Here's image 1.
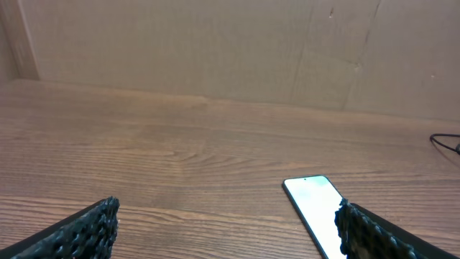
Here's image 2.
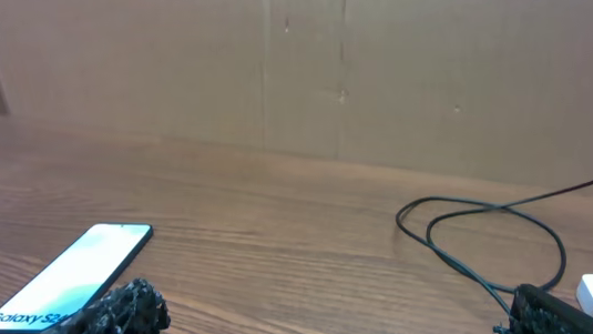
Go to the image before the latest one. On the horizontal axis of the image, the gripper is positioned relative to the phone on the left.
